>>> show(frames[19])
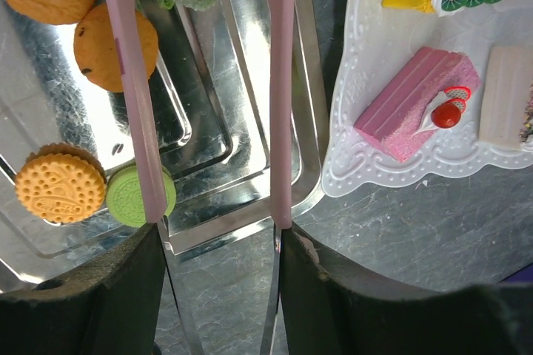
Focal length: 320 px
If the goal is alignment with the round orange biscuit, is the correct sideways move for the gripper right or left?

left

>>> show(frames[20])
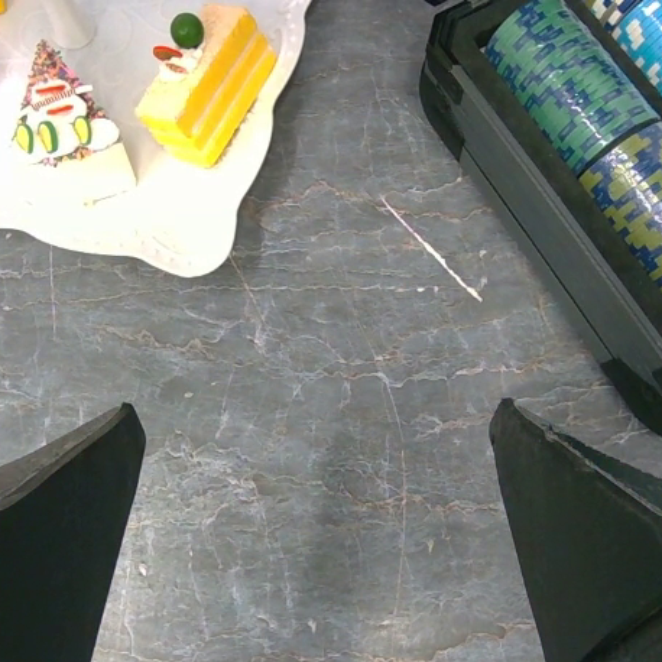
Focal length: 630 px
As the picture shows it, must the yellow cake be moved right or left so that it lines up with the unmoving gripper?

right

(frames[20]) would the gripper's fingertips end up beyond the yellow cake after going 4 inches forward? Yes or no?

no

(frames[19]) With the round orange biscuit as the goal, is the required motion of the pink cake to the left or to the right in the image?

left

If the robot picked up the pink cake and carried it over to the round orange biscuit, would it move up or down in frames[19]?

down

